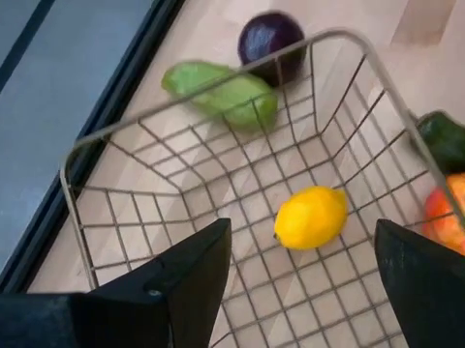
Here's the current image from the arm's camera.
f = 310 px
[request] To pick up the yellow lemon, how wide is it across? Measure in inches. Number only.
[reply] 2.5
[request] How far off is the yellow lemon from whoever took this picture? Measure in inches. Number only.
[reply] 10.4
